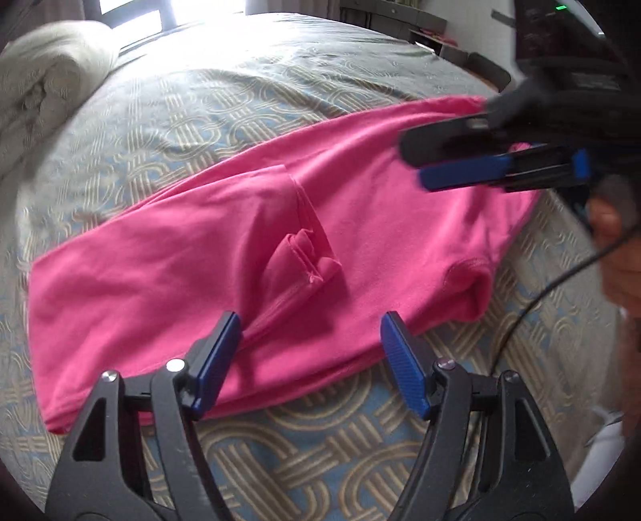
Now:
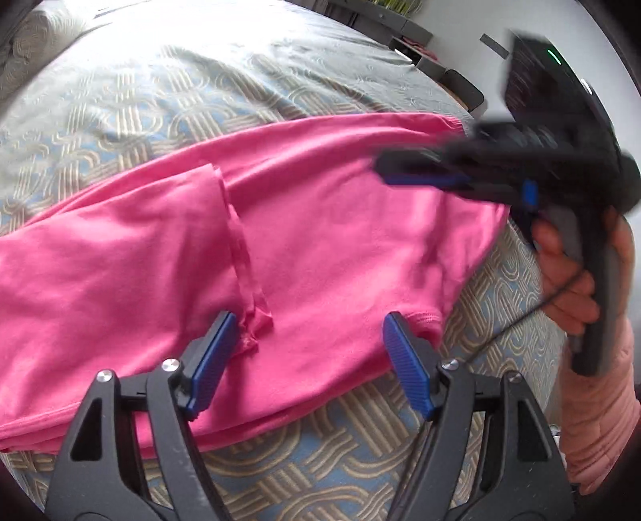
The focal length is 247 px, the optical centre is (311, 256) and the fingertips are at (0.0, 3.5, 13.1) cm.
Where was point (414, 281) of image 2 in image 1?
[462, 237]
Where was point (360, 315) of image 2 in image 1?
[418, 268]
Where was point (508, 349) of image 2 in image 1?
[562, 307]
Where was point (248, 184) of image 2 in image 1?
[309, 173]
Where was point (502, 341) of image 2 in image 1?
[555, 299]
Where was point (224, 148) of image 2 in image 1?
[282, 146]
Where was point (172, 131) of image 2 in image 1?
[232, 139]
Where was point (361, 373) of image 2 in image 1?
[425, 319]
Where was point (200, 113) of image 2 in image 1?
[253, 122]
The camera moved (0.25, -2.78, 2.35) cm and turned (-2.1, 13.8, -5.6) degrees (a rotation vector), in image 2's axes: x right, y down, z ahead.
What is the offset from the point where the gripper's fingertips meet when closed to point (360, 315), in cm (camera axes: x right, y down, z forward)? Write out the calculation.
In image 1: (418, 268)
Lens distortion: small
With the camera's turn undone = (418, 268) rotated by (2.1, -13.8, 5.6) degrees = (352, 265)
Shift in y = 265 - 315 = -50 px
Pixels from centre = 265 - 256 = 9 px
Depth = (focal length · move down - pixels from centre · move ahead) / shift = (247 · (-2.78) - 9 · 2.35) / (-50) = (-686.66 - 21.15) / (-50) = -707.81 / (-50) = 14.2 cm
Right of the camera = (x - centre x) · depth / focal length = (360 - 311) · 14.2 / 247 = 2.8 cm
Down from the camera = (y - centre y) · depth / focal length = (315 - 256) · 14.2 / 247 = 3.4 cm
Offset = (right, down, depth) - fingertips = (2.8, 3.4, 14.2) - (0.0, 3.5, 13.1) = (2.8, -0.1, 1.1) cm
Between the fingers? maybe
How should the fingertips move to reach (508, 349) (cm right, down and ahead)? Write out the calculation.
In image 1: (562, 307)
Lens distortion: too large to triangulate
Depth ≈ 18.8 cm
Right of the camera ≈ 21.4 cm
Down from the camera ≈ 10.1 cm
Offset = (right, down, depth) - fingertips = (21.4, 10.1, 18.8) - (0.0, 3.5, 13.1) = (21.4, 6.6, 5.7) cm
Between the fingers? no
